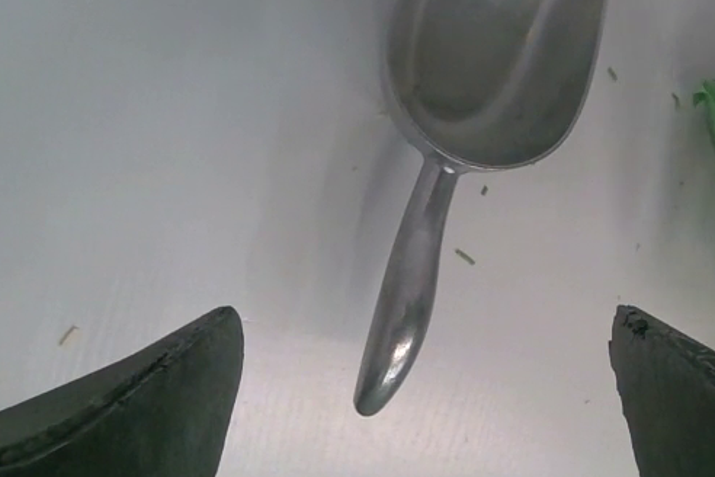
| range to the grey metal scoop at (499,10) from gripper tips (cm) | 16.1 |
